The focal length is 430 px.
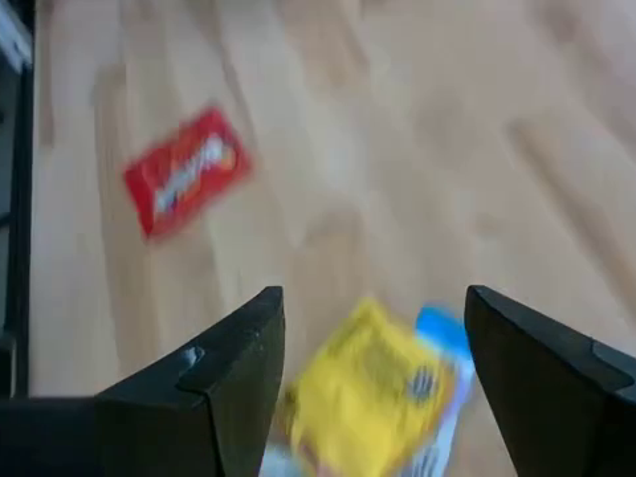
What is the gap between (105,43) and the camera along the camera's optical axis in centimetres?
39.1

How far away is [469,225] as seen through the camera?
0.684 feet

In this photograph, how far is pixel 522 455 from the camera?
8.1cm

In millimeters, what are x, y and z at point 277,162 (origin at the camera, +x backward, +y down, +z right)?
(-268, -47, -24)

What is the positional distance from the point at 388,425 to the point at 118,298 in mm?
190

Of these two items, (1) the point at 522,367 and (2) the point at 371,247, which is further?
(2) the point at 371,247

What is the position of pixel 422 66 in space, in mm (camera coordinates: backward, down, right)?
(-255, -103, 63)

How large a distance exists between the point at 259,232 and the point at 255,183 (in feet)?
0.112

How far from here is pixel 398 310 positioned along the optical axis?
20.7cm

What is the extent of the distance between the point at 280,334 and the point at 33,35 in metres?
0.500

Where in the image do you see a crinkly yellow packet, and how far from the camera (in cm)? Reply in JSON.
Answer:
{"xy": [369, 394], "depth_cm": 16.8}

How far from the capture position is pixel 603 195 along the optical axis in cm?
19.0

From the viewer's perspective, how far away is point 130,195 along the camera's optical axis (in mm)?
303

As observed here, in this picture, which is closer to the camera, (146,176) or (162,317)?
(162,317)

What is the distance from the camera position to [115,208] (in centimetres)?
30.5

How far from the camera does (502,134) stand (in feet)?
0.721

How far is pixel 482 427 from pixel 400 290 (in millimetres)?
69
